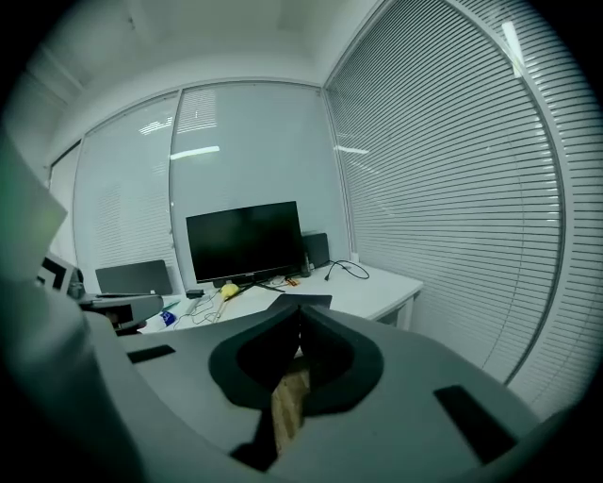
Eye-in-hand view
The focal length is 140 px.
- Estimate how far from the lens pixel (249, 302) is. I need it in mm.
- 614 millimeters
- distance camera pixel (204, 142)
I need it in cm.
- 74.4 centimeters
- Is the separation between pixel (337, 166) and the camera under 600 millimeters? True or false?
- false
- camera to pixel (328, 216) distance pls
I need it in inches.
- 40.7 inches
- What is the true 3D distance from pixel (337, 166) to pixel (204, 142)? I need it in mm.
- 988 millimeters
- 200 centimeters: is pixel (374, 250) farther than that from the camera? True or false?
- false
